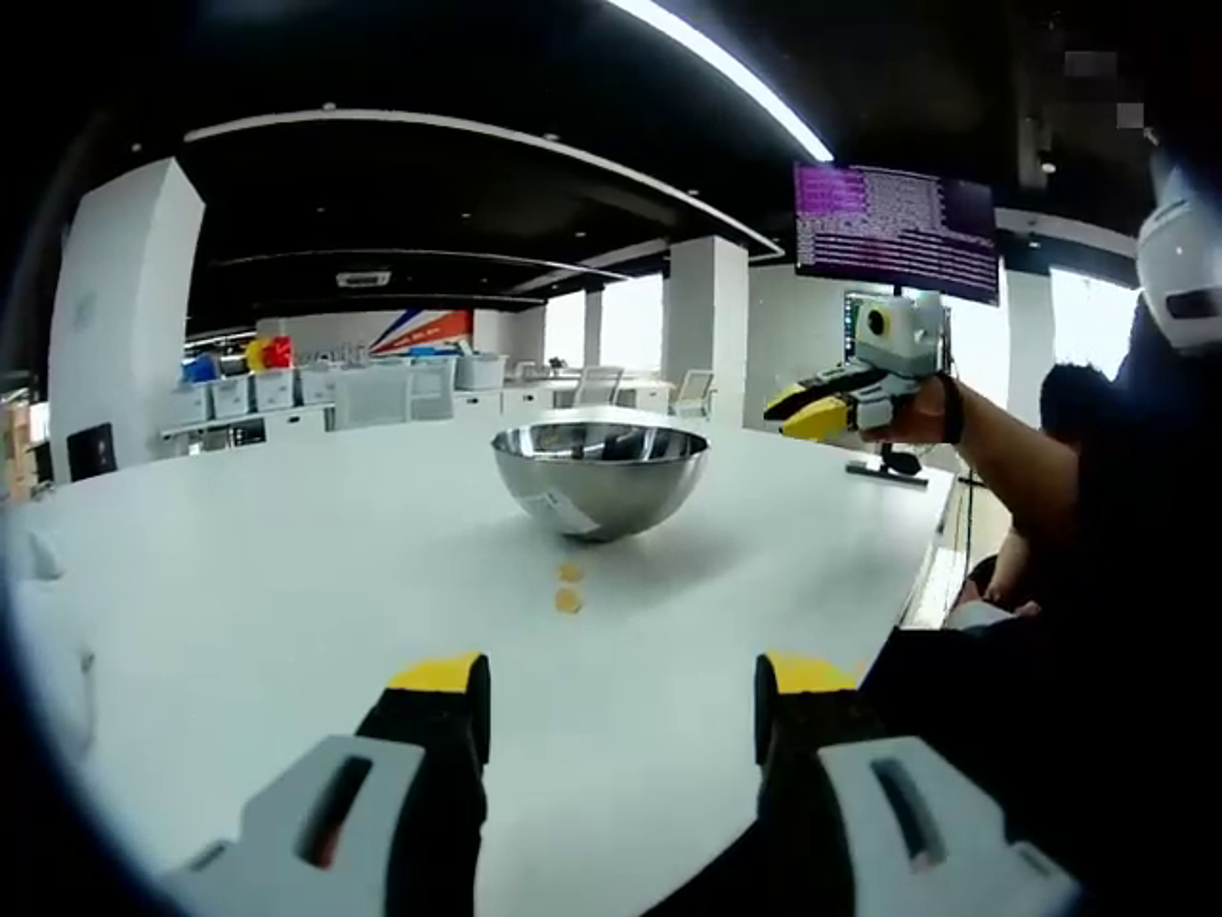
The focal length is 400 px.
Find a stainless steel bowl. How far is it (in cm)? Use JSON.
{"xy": [596, 478], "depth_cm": 29.1}
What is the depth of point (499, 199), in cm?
330.6
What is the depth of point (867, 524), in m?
0.410
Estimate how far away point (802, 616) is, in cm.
24.9
